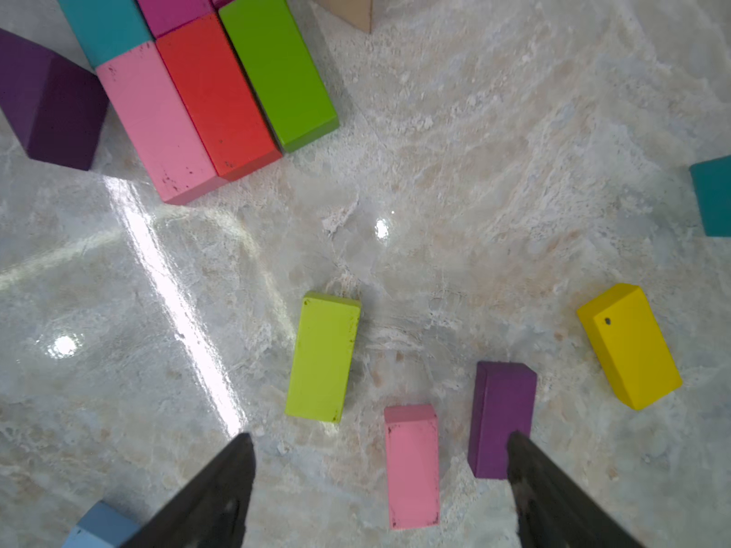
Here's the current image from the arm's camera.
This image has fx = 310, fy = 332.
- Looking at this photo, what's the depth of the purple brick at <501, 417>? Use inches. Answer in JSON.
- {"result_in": 6.7}
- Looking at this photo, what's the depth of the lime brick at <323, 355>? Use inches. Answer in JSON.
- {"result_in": 6.2}
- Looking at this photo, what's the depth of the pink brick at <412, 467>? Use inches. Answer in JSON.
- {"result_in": 6.7}
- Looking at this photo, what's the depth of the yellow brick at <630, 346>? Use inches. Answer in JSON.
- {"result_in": 6.7}
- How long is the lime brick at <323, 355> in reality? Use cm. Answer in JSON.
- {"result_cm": 6.2}
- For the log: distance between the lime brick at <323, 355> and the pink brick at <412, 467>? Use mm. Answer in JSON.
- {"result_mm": 77}
